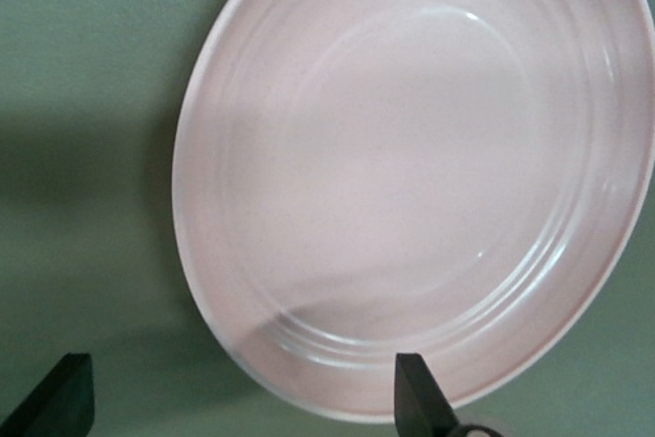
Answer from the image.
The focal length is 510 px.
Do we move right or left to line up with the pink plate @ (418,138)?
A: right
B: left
A
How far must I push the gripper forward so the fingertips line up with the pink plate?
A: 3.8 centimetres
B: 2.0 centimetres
A
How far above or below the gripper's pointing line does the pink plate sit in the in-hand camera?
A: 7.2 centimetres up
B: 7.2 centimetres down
A
